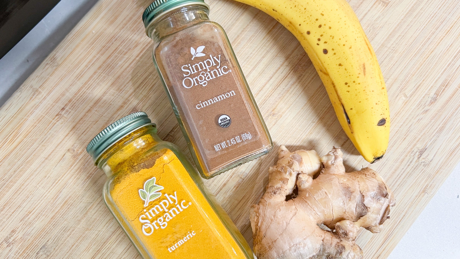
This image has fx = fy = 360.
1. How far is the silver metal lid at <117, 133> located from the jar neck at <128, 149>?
0.012 metres
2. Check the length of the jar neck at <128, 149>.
0.041 metres
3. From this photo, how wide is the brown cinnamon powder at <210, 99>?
0.045 metres
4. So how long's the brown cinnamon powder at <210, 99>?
0.087 metres
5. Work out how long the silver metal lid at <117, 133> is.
0.041 metres
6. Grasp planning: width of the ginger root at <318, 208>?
0.089 metres
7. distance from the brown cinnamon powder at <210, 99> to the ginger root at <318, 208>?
0.094 metres
